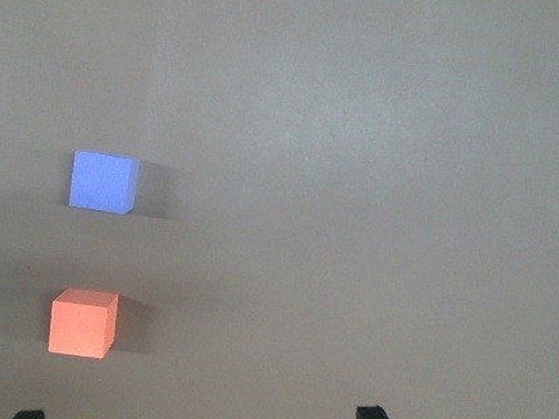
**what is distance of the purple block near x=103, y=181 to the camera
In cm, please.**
54.7 centimeters

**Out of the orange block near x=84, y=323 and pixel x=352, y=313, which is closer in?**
the orange block near x=84, y=323

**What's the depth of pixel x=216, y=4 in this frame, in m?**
0.597 meters

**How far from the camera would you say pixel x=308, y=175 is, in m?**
0.630 meters

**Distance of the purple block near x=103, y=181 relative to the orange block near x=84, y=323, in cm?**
16.2 centimeters

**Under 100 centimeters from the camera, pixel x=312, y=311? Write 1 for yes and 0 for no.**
1

